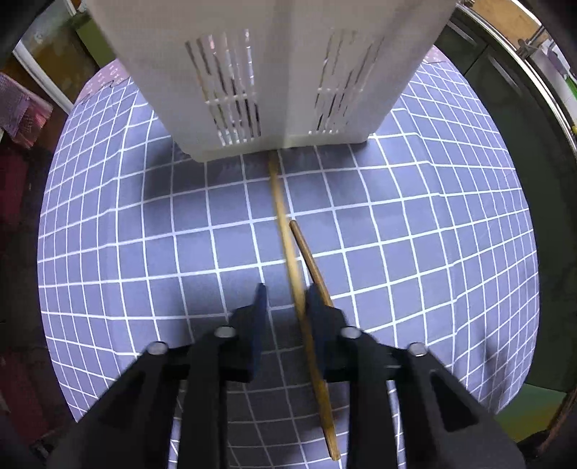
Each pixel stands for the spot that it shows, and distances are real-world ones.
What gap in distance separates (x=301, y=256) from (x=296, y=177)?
0.171ft

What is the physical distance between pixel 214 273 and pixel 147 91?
10.9 centimetres

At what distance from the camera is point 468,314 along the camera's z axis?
13.1 cm

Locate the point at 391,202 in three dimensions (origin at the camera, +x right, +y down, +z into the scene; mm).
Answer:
(74, -24, 144)

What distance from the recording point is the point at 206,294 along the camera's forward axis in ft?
0.423

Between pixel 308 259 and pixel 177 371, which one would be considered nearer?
pixel 177 371

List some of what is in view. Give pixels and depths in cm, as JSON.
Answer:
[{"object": "white slotted utensil holder", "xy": [267, 75], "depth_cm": 7.8}]

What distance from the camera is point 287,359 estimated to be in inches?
4.85

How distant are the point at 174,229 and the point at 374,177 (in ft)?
0.472

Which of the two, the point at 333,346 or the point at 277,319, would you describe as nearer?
the point at 333,346

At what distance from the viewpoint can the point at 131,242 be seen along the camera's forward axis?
132mm

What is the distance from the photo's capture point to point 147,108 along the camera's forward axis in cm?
15.6

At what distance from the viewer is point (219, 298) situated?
5.07 inches

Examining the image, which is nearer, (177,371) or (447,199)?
(177,371)

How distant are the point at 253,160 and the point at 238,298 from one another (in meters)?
0.092

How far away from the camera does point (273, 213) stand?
13.9 centimetres

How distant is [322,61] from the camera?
0.072m

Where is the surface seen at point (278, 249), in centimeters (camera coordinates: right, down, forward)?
(-0.5, 0.8, 13.6)
